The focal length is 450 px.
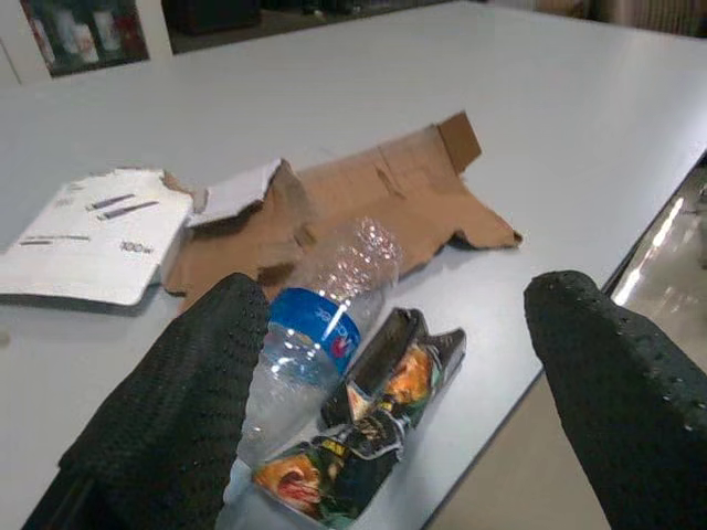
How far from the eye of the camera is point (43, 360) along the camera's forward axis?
23.8 centimetres

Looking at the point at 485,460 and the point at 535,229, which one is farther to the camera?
the point at 535,229

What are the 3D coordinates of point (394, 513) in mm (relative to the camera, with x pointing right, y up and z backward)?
(16, -107, -188)

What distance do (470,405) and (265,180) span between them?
204 millimetres

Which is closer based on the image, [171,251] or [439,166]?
[171,251]

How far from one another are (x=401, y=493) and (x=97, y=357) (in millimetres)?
174

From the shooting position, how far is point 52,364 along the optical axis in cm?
23.6

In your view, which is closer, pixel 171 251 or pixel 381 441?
pixel 381 441

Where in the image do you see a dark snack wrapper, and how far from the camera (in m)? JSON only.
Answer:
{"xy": [366, 424], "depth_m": 0.175}

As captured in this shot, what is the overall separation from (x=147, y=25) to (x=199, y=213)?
0.94 meters

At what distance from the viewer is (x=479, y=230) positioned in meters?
0.33

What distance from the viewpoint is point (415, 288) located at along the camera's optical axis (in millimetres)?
290

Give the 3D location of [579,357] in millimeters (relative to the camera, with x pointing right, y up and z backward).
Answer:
(39, -17, -79)

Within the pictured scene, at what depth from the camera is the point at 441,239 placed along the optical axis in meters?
0.31

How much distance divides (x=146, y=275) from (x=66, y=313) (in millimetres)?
52

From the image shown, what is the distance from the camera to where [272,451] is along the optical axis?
0.615 ft

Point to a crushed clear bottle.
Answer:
(316, 331)

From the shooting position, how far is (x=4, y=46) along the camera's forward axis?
86.2 centimetres

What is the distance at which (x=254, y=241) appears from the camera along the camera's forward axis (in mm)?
297
